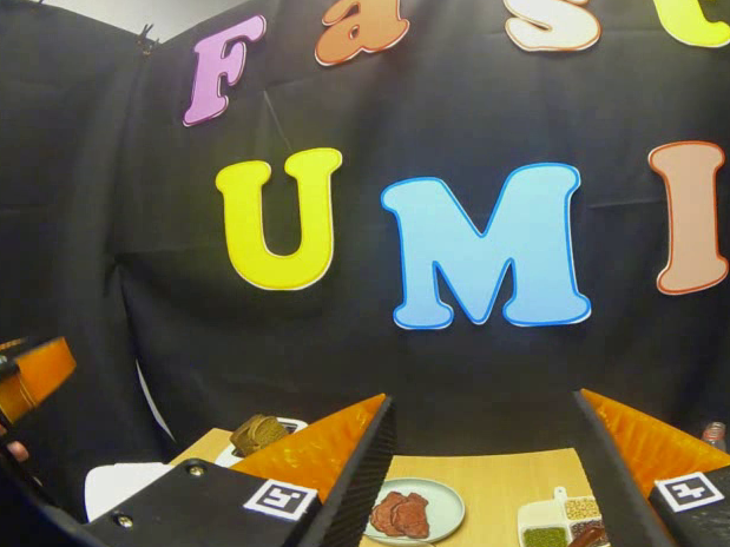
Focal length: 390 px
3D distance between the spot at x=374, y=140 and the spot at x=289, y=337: 0.466 metres.
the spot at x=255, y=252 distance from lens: 0.756 metres.
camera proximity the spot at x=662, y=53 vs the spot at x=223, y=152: The spot at x=662, y=53.
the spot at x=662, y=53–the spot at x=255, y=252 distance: 0.916 metres.
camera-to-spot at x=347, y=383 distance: 0.736 metres.
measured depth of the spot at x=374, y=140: 0.650 metres.
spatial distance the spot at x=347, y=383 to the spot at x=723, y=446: 0.663 metres.
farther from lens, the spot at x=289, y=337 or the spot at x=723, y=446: The spot at x=289, y=337.
